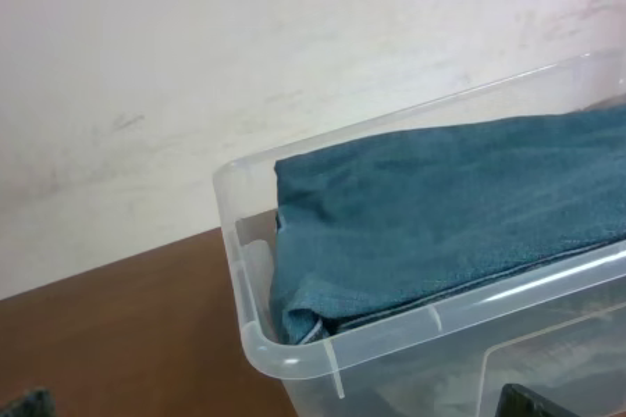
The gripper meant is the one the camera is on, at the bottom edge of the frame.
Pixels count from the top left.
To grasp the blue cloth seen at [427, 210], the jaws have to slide right.
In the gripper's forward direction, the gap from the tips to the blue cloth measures 8.7 in.
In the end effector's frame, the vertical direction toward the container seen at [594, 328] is down.
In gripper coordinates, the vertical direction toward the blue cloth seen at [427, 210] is down.
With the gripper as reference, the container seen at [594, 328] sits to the right.
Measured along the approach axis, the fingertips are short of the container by 3.9 in.
